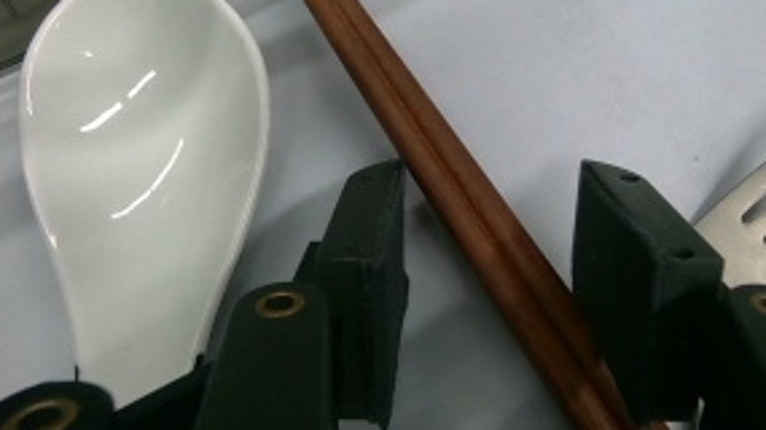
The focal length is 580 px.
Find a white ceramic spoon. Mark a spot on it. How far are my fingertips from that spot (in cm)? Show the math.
Where the fingertips would meet: pixel (494, 205), depth ~ 11.2 cm
White ceramic spoon: pixel (141, 116), depth ~ 10.3 cm
Ahead = object depth - fingertip depth = 10.3 - 11.2 = -0.9 cm
Right of the fingertips ~ -6.3 cm
Down from the fingertips ~ -1.6 cm
Distance = sqrt(ahead**2 + right**2 + down**2) = sqrt((-0.9)**2 + (-6.3)**2 + (-1.6)**2) = 6.6 cm
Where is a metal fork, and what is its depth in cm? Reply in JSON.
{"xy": [759, 227], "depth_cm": 11.7}
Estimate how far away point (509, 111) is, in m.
0.123
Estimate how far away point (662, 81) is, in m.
0.130
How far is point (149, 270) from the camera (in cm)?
9.5
